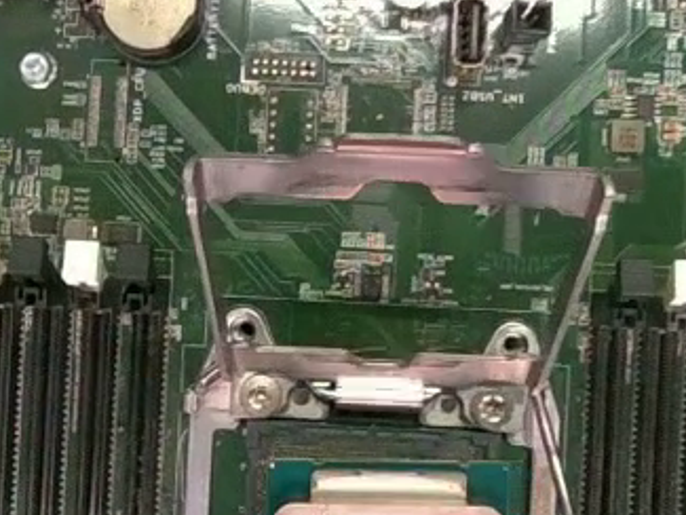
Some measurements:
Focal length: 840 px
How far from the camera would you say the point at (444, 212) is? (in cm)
It's roughly 17.5 centimeters from the lens.
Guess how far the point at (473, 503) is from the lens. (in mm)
The depth is 150 millimeters.
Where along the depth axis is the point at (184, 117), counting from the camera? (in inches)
The point at (184, 117) sits about 6.9 inches away.
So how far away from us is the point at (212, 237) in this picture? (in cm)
Depth: 17.5 centimeters.
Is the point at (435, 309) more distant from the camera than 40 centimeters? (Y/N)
N
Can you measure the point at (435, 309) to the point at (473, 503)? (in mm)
That's roughly 41 millimeters.
